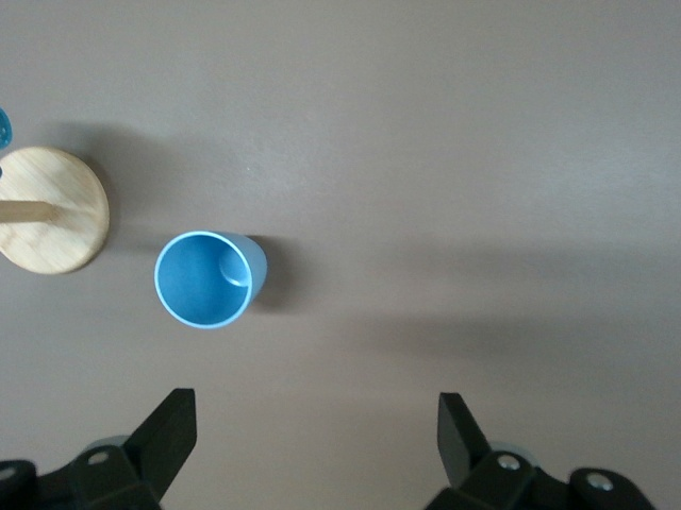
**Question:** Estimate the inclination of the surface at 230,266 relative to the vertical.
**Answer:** 85°

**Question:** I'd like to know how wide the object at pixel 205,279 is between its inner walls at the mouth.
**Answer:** 0.07 m

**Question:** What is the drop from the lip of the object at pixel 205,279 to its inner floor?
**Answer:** 0.10 m

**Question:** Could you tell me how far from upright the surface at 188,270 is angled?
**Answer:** 5°

